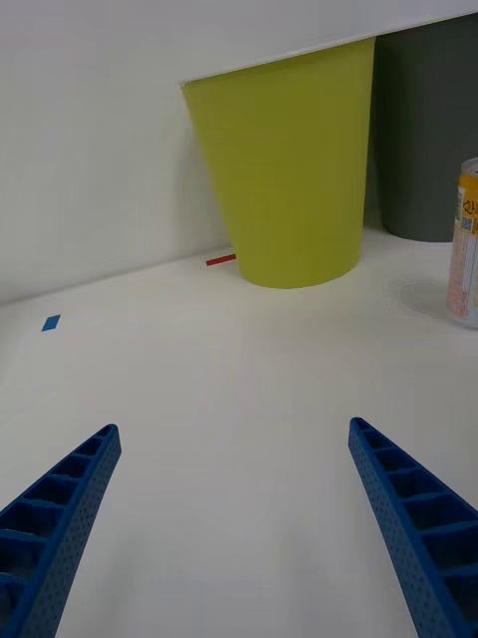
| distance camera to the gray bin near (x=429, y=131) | 41.5 cm |
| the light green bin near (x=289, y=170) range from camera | 37.9 cm |
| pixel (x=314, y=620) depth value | 17.2 cm |
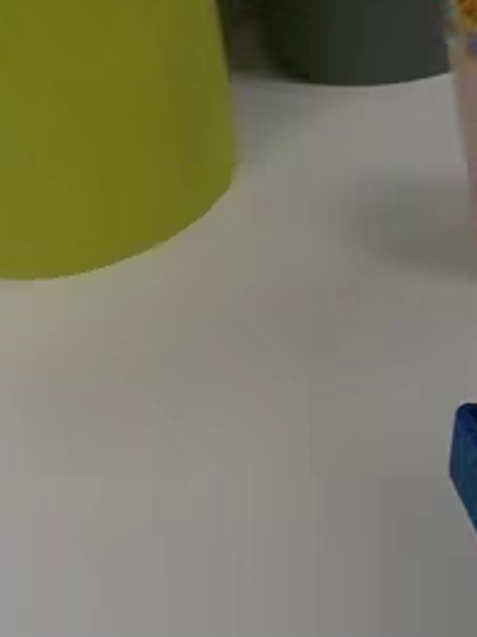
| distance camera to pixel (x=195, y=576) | 28.3 cm |
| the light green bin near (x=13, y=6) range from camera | 34.8 cm |
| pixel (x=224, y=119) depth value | 45.6 cm |
